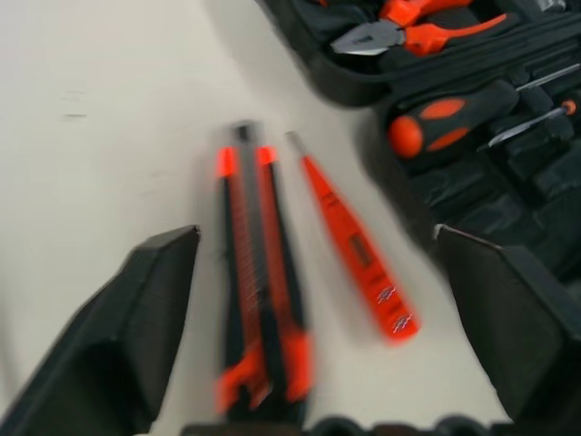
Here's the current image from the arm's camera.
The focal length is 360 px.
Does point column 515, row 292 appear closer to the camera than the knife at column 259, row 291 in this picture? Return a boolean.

true

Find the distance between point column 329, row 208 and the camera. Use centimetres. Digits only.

18.0

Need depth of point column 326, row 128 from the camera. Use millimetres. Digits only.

198

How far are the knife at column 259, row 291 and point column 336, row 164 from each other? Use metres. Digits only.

0.082

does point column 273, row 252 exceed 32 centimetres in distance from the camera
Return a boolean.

false

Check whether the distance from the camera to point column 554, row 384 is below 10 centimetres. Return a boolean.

true

